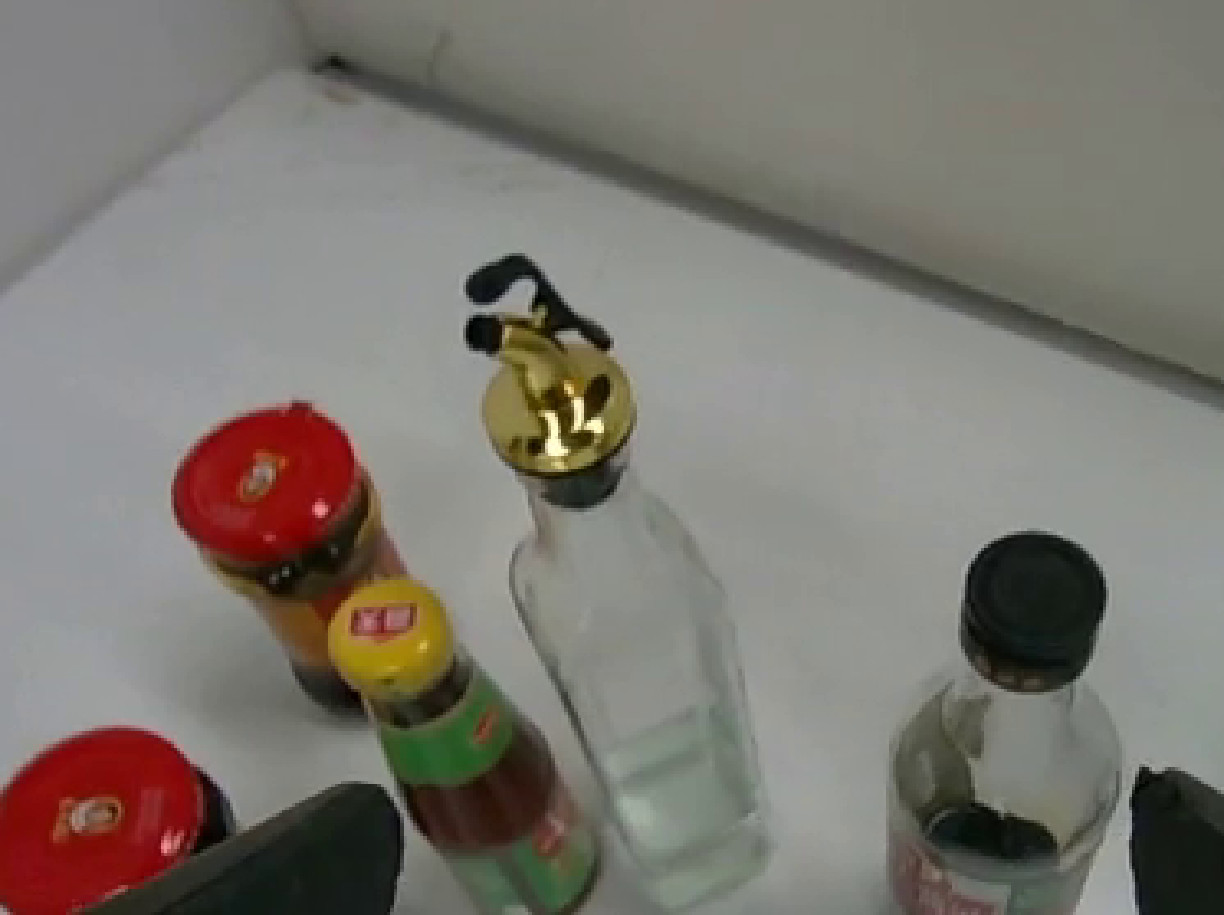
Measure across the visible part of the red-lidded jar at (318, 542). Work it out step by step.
Physical size ≈ 5.8 cm
Edges: (246, 598), (377, 499)
Apparent size = √((377 - 246)² + (598 - 499)²) = 164 px
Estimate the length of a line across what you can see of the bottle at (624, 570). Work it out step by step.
Physical size ≈ 5.0 cm
Edges: (523, 614), (692, 541)
Apparent size = √((692 - 523)² + (614 - 541)²) = 184 px
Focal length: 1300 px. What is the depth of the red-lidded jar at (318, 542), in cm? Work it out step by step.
Distance = focal length · physical size / apparent size = 1300 · 5.8 / 164 = 46.0 cm
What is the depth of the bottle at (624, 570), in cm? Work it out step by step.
Distance = focal length · physical size / apparent size = 1300 · 5.0 / 184 = 35.3 cm
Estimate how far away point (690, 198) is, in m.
0.716
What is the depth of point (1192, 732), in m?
0.535
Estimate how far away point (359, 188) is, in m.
0.733
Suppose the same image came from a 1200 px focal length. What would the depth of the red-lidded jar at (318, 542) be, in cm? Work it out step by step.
Distance = focal length · physical size / apparent size = 1200 · 5.8 / 164 = 42.4 cm
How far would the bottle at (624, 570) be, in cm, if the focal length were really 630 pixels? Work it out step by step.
Distance = focal length · physical size / apparent size = 630 · 5.0 / 184 = 17.1 cm
